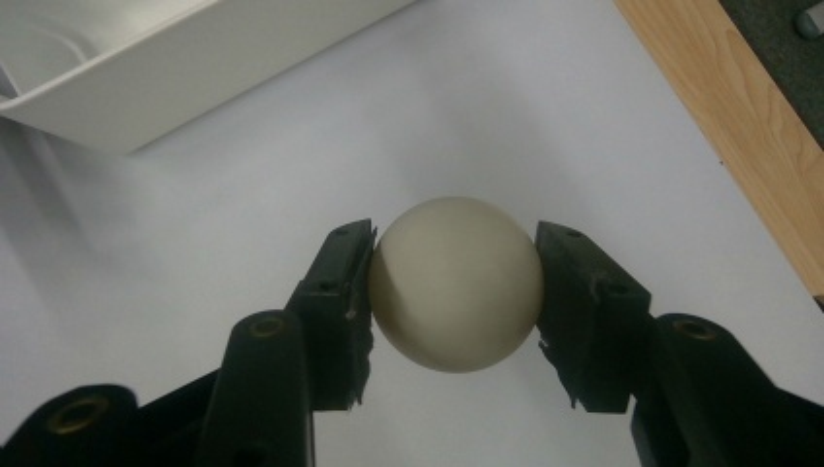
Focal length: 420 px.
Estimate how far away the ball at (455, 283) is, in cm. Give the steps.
Real size: about 4.0 cm
Edges: (455, 199), (455, 370)
Size in the image = 370 - 199 = 171 px
Distance = focal length * real size / size in the image = 420 * 4.0 / 171 = 9.8 cm
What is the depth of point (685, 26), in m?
0.333
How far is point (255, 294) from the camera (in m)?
0.274
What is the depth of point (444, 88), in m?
0.297
